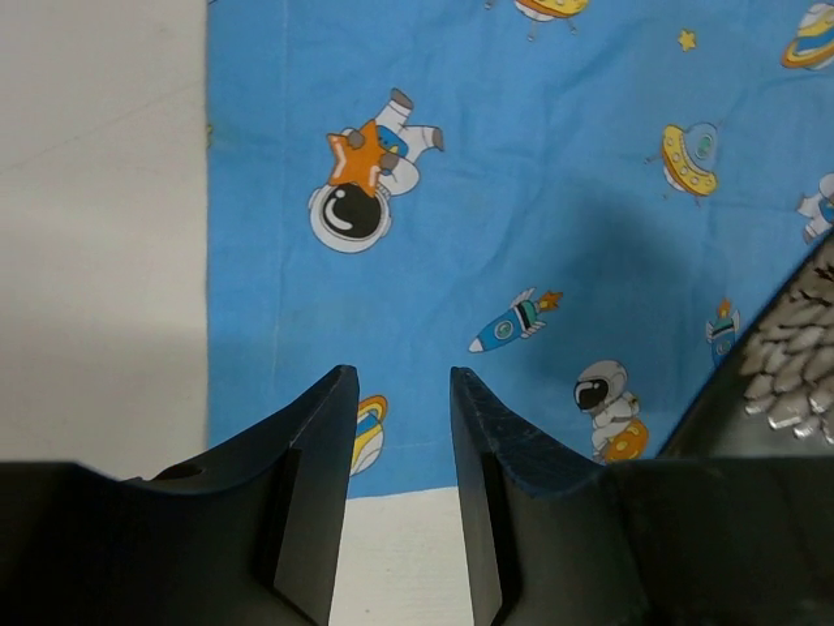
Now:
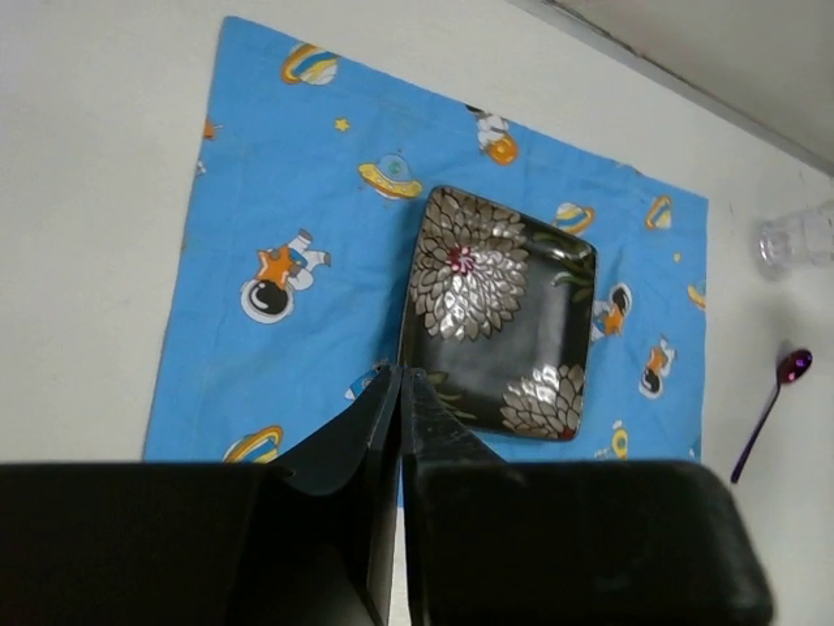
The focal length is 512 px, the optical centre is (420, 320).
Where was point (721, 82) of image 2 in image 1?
out of view
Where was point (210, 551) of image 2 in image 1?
on the gripper
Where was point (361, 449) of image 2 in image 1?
on the gripper
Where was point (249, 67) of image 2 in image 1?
out of view
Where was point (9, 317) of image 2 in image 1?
out of view
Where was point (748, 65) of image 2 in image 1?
out of view
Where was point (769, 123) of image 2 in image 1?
out of view
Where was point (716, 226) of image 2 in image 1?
out of view
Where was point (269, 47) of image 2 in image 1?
out of view
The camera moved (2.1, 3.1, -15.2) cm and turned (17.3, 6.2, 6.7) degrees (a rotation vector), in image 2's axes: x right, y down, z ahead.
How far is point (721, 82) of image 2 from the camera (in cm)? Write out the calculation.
Match in image 1: out of view, so can't triangulate
Depth by eye ≈ 63.3 cm
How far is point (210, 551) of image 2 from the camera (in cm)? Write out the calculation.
Match in image 1: it moves with the camera, so can't triangulate
Depth by eye ≈ 3.1 cm
